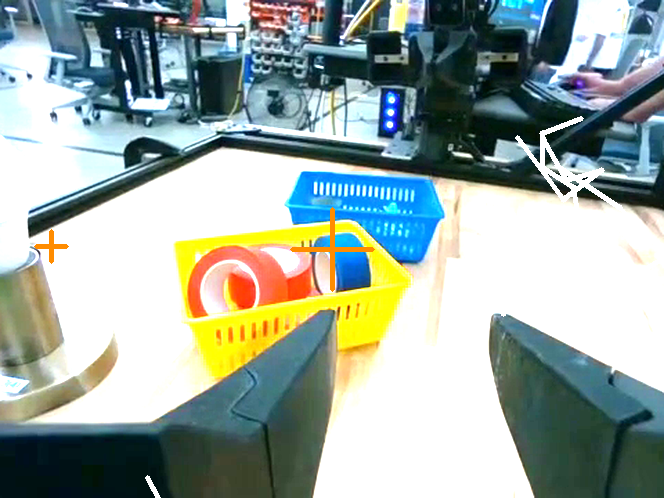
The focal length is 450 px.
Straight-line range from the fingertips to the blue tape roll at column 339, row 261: 22.8 centimeters.
